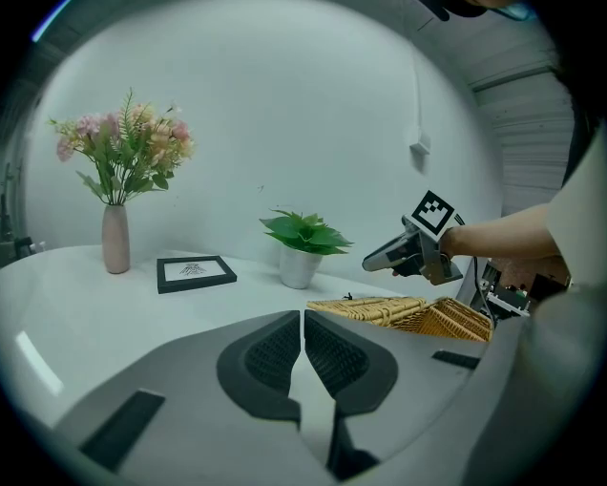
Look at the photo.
Prompt: Find the distance between point (188, 172) and the camera. [millimetres]
Response: Somewhere near 320 millimetres.

Prompt: What's the distance from my viewpoint to point (412, 129), in millimetres?
Response: Roughly 419 millimetres.

Prompt: Along the viewing direction, how far away is point (176, 237), in millimetres?
Response: The camera is 348 millimetres from point (176, 237).

Prompt: What's the distance to point (189, 296) from the camera position, in millimetres?
Response: Roughly 204 millimetres.

Prompt: Which is the more distant of point (222, 318) and point (244, 158)?
Response: Looks like point (244, 158).

Prompt: Looking at this photo, what's the depth of point (281, 200), in millimetres?
Response: Roughly 399 millimetres.

